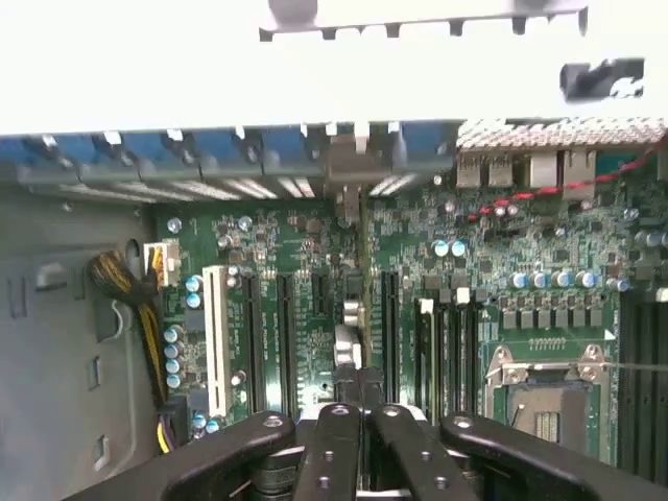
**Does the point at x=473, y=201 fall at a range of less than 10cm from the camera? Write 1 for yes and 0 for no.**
0

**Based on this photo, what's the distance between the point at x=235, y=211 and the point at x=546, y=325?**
That's roughly 19.4cm.

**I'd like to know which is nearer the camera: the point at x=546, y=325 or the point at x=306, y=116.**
The point at x=306, y=116, by the look of it.

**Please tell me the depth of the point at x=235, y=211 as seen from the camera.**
It's roughly 24.2cm from the lens.

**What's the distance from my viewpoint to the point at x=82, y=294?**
The depth is 18.0cm.

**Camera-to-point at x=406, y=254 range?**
That's 24.3cm.

